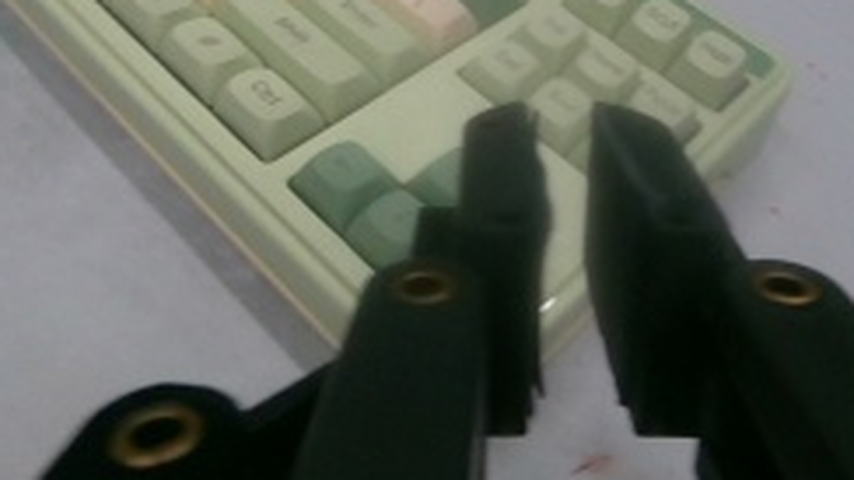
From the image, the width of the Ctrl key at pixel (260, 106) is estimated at 2.2 centimetres.
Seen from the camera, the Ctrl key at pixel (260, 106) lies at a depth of 18.1 centimetres.
